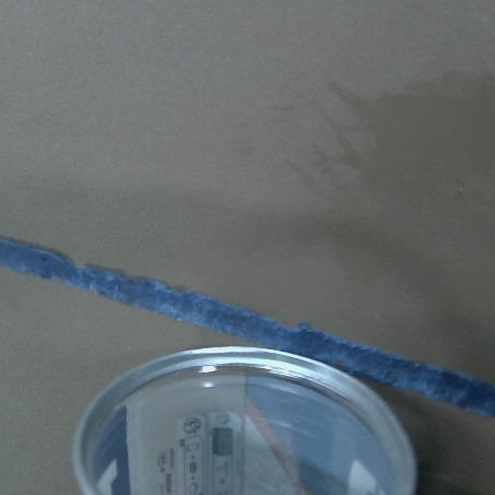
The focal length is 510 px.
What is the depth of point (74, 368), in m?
0.162
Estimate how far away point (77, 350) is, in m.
0.160
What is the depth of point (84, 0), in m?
0.135
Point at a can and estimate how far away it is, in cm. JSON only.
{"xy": [226, 420], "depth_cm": 15.4}
